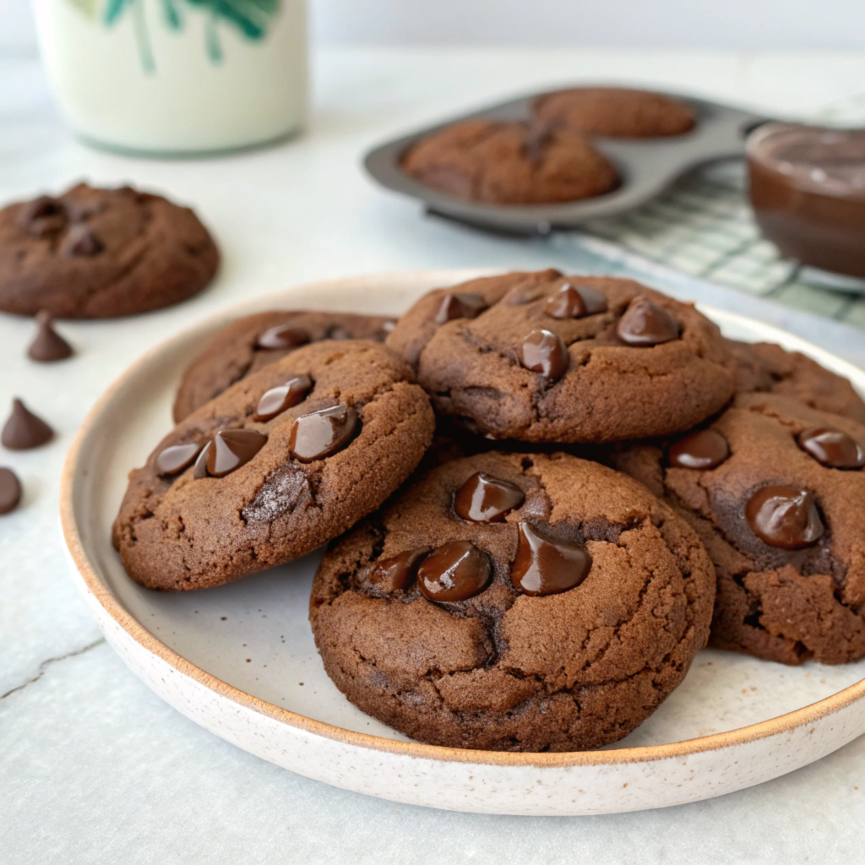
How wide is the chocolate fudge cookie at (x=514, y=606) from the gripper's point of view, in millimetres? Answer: 74 millimetres.
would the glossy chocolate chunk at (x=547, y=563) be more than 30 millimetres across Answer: Nope.
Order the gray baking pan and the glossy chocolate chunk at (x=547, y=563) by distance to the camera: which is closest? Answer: The glossy chocolate chunk.
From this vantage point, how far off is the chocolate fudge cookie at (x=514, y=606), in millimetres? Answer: 254 millimetres.
